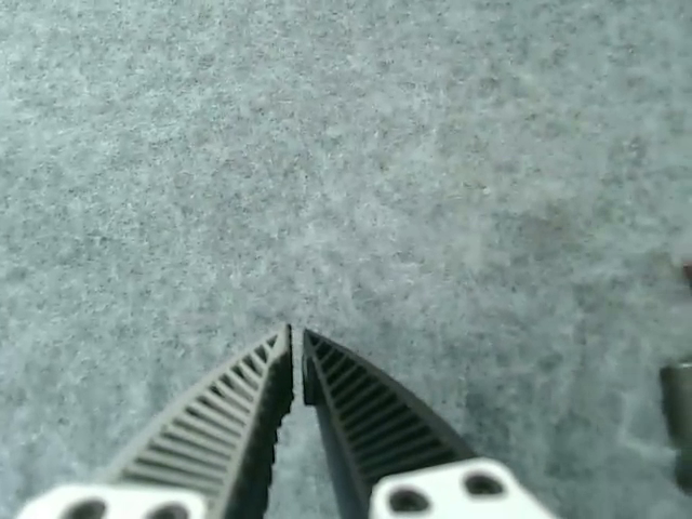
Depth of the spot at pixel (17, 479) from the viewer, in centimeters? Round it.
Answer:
about 15 centimeters
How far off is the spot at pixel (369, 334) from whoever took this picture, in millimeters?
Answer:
about 161 millimeters
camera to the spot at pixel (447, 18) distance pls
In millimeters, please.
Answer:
about 199 millimeters
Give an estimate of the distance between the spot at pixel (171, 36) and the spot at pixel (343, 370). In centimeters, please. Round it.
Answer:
about 17 centimeters
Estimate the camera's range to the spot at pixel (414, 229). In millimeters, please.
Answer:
about 172 millimeters
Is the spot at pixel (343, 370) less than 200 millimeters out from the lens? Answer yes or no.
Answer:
yes
